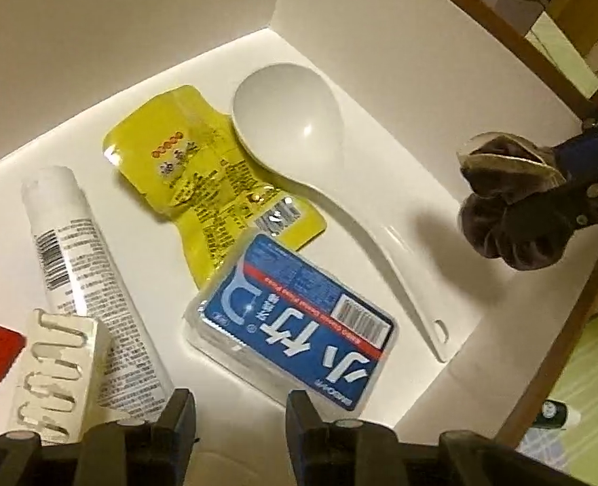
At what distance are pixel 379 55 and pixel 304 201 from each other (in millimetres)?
110

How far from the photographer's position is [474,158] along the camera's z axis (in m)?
0.21

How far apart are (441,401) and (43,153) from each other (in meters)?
0.24

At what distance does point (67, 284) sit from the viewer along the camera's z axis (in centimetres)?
20.0

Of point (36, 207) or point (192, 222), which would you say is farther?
point (192, 222)

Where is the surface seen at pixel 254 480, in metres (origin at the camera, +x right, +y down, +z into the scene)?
(-0.018, 0.104, 0.203)

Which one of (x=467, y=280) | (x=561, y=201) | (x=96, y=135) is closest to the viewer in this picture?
(x=561, y=201)

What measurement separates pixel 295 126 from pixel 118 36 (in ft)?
0.36

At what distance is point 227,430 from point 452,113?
8.44 inches

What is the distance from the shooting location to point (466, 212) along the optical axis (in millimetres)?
238

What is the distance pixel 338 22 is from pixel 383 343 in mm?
205

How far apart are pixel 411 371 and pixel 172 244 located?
0.14 metres

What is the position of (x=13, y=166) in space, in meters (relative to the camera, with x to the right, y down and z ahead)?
(-0.151, -0.044, 0.239)

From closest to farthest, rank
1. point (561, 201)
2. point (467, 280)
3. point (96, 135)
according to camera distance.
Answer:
1. point (561, 201)
2. point (96, 135)
3. point (467, 280)

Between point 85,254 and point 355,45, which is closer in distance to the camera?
point 85,254

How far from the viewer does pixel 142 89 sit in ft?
0.94

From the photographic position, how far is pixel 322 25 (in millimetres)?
314

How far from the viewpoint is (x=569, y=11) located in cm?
74.9

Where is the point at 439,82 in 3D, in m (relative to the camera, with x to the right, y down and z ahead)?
(0.083, -0.094, 0.279)

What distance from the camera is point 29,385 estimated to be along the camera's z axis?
15.7 cm

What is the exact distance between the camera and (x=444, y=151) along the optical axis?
305 millimetres

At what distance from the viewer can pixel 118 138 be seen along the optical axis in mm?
224

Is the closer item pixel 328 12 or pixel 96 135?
pixel 96 135
